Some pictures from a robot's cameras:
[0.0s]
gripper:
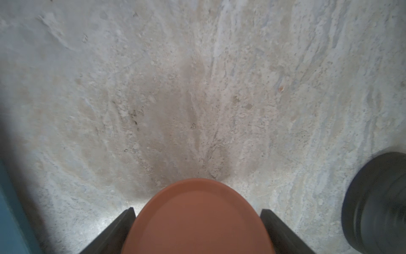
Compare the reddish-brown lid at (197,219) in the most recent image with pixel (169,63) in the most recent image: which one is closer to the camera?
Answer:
The reddish-brown lid at (197,219) in the most recent image
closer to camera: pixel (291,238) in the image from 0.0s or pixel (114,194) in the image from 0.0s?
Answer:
Pixel (291,238) in the image from 0.0s
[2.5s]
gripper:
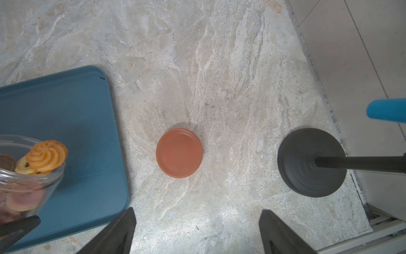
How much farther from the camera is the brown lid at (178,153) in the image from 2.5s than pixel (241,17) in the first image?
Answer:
5.2 inches
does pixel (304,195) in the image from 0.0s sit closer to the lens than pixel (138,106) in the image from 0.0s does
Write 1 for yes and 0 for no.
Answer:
0
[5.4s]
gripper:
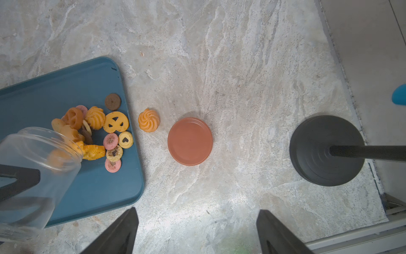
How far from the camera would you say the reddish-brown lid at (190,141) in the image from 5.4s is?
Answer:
Approx. 10.0 inches
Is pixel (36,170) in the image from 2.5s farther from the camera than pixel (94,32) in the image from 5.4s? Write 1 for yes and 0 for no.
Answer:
0
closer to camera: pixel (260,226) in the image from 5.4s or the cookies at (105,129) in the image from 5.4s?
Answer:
Pixel (260,226) in the image from 5.4s
